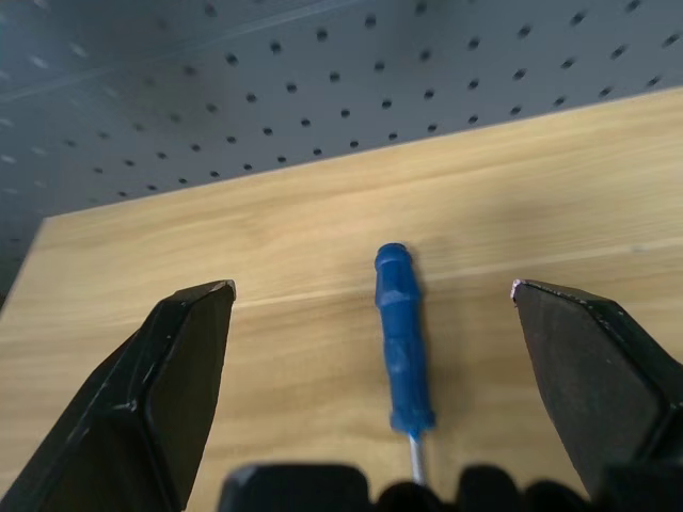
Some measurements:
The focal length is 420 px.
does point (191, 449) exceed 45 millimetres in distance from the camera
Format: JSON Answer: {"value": true}
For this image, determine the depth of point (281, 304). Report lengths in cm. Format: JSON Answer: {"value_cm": 22.6}
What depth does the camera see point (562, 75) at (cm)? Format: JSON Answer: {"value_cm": 22.1}
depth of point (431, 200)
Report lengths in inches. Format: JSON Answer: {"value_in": 9.3}
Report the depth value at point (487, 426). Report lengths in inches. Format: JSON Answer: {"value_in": 6.7}
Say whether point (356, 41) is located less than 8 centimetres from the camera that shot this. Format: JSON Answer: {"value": false}
